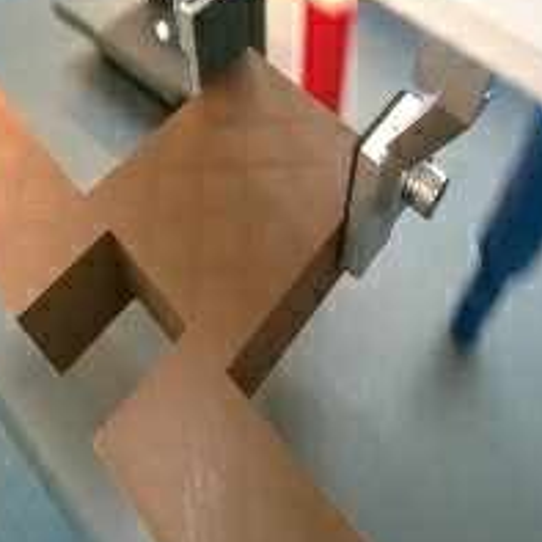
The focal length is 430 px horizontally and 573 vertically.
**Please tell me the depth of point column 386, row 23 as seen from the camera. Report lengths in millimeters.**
Roughly 340 mm.

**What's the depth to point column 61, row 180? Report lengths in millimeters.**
About 135 mm from the camera.

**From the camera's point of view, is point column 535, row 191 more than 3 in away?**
yes

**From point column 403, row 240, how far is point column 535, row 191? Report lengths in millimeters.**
Approximately 98 mm.

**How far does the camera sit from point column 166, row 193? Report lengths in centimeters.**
It's roughly 13.3 cm from the lens.

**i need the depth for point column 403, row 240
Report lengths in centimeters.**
Close to 24.5 cm.

